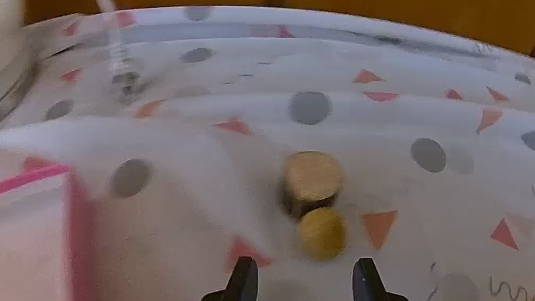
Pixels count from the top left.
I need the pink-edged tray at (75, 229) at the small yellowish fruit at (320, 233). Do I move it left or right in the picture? right
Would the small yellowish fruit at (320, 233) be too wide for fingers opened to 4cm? no
